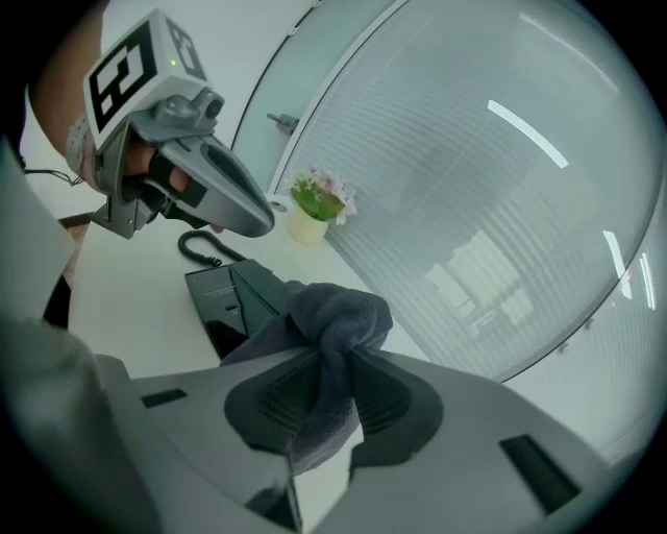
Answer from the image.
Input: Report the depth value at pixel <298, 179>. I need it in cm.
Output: 37.0 centimeters
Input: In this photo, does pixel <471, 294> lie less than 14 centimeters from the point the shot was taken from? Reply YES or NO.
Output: NO
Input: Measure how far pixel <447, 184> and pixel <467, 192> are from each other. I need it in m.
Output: 0.050 meters
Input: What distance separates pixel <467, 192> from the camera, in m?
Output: 0.277 meters
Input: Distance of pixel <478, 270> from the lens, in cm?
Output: 28.8 centimeters
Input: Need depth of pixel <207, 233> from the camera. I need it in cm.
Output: 26.4 centimeters
